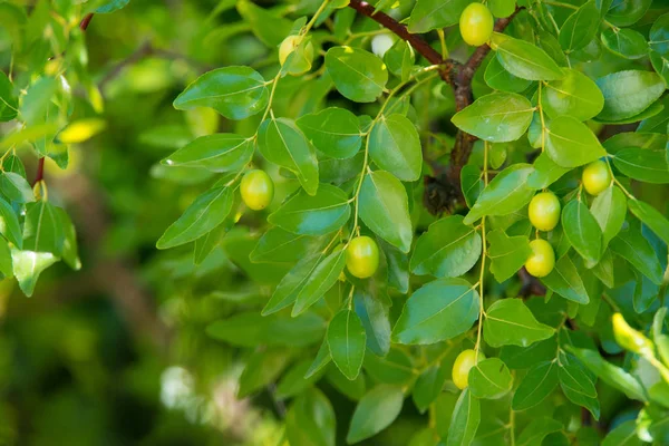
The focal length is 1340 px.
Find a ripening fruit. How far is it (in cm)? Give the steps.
Position in the image: (362, 257)
Edge pixels: (361, 278), (362, 235)
Apparent span = √((362 - 361)² + (278 - 235)²) = 43 px
Physical span ≈ 2.2 cm
Distance from the camera = focal length × physical span / apparent span = 1340 × 2.2 / 43 = 68.6 cm
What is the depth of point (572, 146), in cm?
65.5
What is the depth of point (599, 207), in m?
0.659
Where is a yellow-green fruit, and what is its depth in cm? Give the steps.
Position in the image: (257, 190)
Edge pixels: (254, 171), (259, 210)
Apparent span = √((259 - 254)² + (210 - 171)²) = 39 px
Physical span ≈ 2.0 cm
Distance from the camera = focal length × physical span / apparent span = 1340 × 2.0 / 39 = 68.7 cm
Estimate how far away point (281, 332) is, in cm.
88.4
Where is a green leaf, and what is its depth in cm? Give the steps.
Position in the image: (226, 93)
Edge pixels: (174, 99), (267, 90)
Apparent span = √((267 - 174)² + (99 - 90)²) = 93 px
Physical span ≈ 4.8 cm
Distance from the camera = focal length × physical span / apparent span = 1340 × 4.8 / 93 = 69.2 cm
